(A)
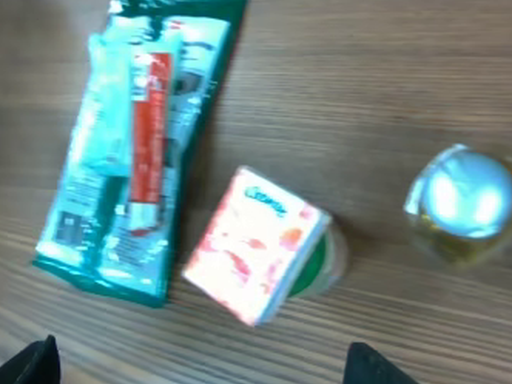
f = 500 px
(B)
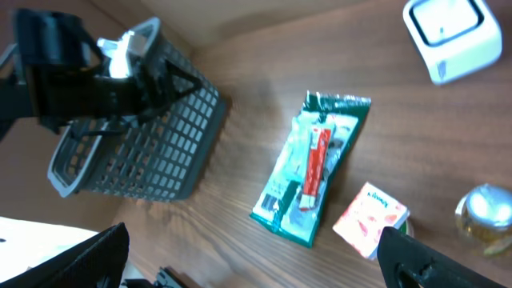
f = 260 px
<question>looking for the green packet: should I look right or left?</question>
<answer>right</answer>
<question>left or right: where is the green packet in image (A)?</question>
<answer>left</answer>
